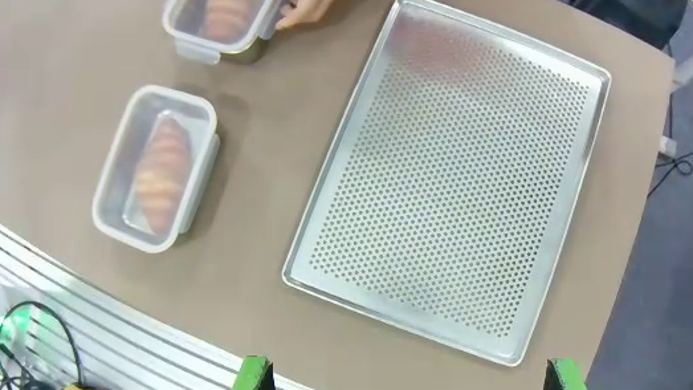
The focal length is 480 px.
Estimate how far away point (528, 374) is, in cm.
56.6
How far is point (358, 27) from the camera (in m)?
0.59
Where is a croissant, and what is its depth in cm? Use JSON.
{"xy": [162, 173], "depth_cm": 54.0}
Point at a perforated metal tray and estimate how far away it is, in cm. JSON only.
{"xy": [432, 228], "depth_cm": 57.6}
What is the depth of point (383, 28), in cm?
58.4
